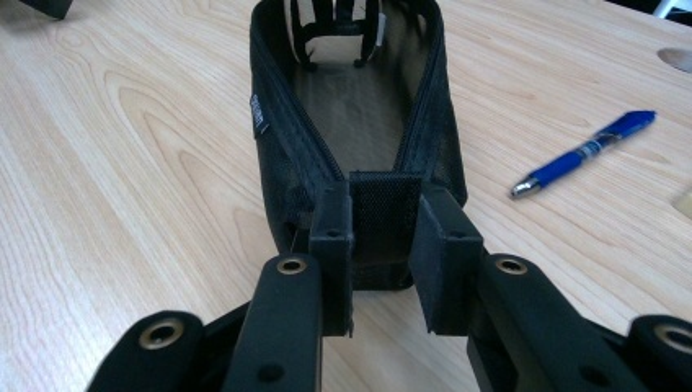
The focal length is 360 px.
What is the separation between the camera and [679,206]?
7.80 inches

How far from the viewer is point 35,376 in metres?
0.13

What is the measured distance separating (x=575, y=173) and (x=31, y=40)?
42.0 centimetres

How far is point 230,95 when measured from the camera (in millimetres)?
251

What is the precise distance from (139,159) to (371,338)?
16.5cm

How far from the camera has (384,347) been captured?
143 millimetres

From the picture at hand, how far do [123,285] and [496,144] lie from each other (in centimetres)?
22.2

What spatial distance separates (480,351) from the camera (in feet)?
0.24

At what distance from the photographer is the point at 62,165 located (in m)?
0.20

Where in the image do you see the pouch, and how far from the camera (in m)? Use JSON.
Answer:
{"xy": [351, 123], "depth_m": 0.239}

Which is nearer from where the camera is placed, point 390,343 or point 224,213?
point 390,343

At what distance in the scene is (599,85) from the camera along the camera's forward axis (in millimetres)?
283

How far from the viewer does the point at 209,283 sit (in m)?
0.16

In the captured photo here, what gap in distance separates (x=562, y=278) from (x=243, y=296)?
0.485ft

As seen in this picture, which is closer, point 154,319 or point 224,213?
point 154,319

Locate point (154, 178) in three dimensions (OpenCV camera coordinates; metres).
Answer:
(-0.106, -0.009, 0.197)

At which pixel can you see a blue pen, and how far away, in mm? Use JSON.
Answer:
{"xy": [581, 151], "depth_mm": 211}

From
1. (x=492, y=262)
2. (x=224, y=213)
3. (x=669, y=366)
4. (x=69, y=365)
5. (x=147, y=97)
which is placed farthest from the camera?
(x=147, y=97)

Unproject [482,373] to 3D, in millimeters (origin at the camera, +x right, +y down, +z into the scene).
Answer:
(27, 35, 70)
